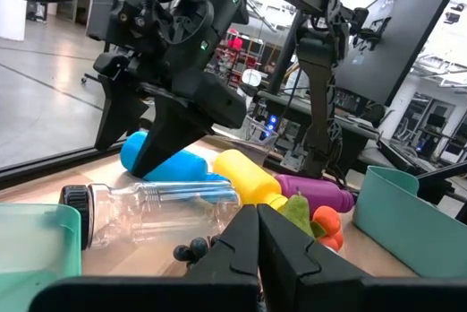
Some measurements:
If I widen the canvas only on the side opposite where the blue bottle located at [185, 167] lies relative to the gripper, do I extend the left or right edge?
right
Of two statements, 'the black cap located at [73, 197] is left of the centre' and 'the black cap located at [73, 197] is right of the centre', which is false, the second or the first?
the second
For a time-of-flight sensor at the lens, would the blue bottle located at [185, 167] or the black cap located at [73, 197] return its echo earlier? Answer the black cap located at [73, 197] or the blue bottle located at [185, 167].
the black cap
To help someone find the yellow bottle located at [257, 186], should I tell them to look left of the black cap located at [73, 197] in the image?
no
Relative to the gripper in the camera image, which side does the blue bottle located at [185, 167] leave unoccupied, left or right?
right
